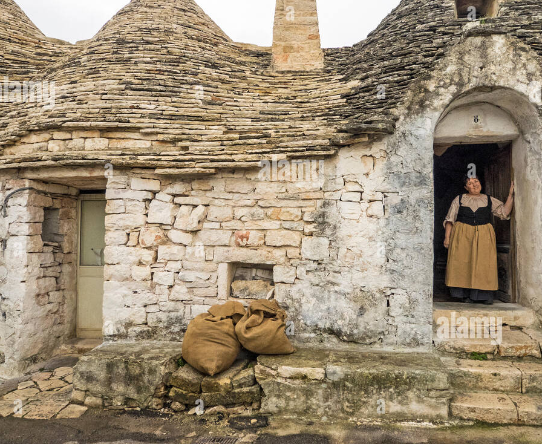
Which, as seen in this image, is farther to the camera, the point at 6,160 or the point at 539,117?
the point at 6,160

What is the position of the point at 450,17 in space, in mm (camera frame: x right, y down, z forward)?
(2476, -2810, 4920)

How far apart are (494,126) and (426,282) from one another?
2278 millimetres

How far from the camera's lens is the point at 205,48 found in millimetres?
6317

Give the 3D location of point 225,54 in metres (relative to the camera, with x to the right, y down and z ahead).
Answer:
(-0.78, -2.94, 6.50)

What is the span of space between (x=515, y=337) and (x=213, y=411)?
3.51 metres

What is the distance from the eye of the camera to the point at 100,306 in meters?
6.29

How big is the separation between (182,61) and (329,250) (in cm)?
382

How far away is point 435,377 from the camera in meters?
3.76

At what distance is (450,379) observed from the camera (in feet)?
13.2

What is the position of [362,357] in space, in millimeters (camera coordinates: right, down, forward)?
(1002, 1474, 4181)

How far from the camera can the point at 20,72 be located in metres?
7.20

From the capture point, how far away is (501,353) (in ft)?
14.0

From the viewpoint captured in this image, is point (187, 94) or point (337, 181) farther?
point (187, 94)

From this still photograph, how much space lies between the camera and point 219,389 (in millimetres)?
4081

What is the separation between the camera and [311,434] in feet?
12.0

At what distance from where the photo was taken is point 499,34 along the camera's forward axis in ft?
14.0

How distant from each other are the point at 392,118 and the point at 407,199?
969 mm

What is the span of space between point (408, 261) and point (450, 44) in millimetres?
2694

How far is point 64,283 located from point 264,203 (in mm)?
3553
